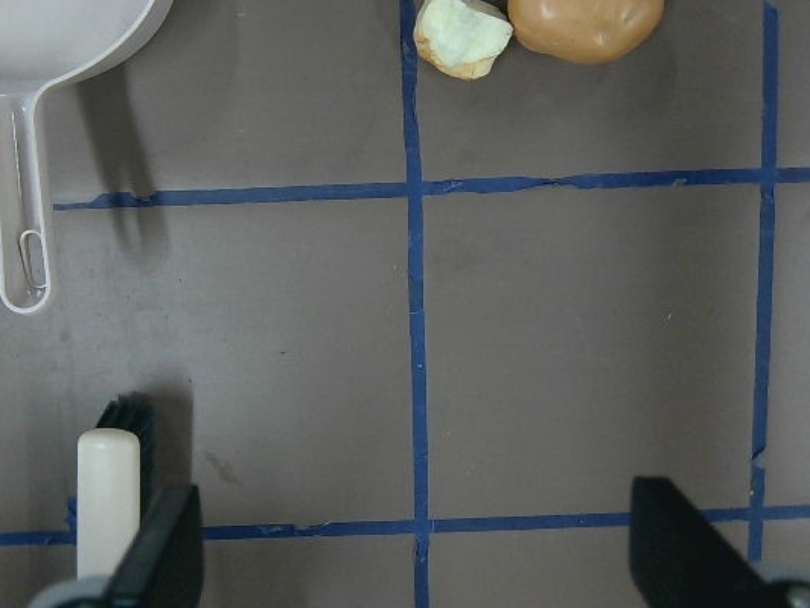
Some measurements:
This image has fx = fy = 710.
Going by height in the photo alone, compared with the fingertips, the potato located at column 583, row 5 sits higher.
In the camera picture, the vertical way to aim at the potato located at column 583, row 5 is up.
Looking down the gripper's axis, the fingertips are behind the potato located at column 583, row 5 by 11 inches.
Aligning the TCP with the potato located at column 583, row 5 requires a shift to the right.
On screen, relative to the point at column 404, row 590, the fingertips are higher.
